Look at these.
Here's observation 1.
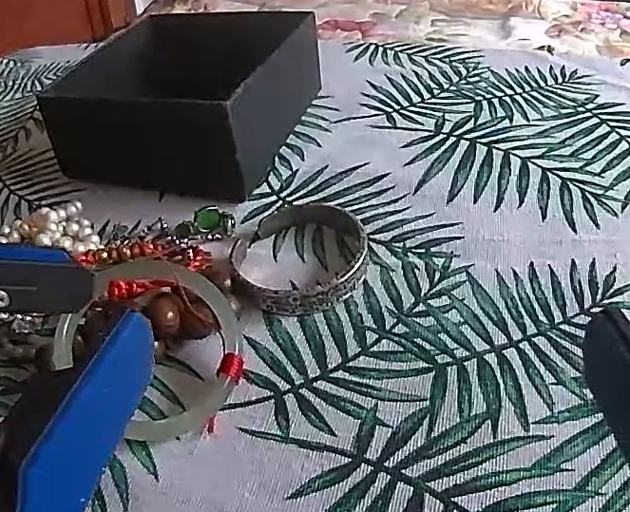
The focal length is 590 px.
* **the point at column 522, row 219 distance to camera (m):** 0.259
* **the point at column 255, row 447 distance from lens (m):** 0.191
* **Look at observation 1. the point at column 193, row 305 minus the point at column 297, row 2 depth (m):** -1.145
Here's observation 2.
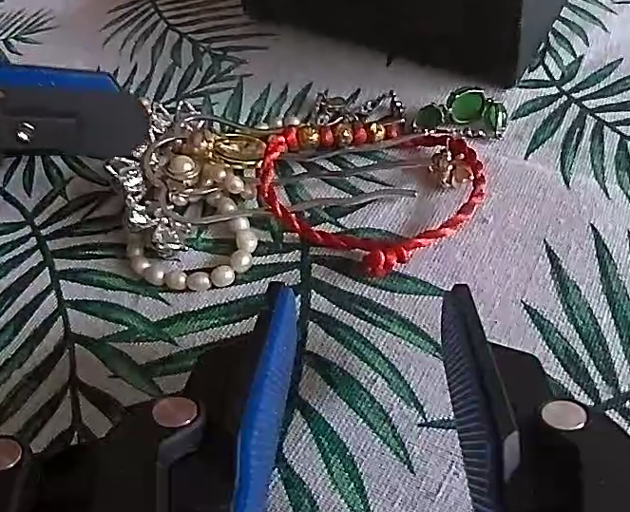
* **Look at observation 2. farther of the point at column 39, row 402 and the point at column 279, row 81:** point at column 279, row 81
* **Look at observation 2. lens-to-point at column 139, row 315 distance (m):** 0.158
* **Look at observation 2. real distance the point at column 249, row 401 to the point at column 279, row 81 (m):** 0.153
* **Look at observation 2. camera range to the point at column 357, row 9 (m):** 0.202
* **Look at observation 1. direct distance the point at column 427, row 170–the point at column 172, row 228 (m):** 0.133
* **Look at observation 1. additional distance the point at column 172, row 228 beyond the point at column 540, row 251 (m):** 0.043
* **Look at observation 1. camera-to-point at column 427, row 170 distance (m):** 0.298
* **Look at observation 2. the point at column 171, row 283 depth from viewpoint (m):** 0.159
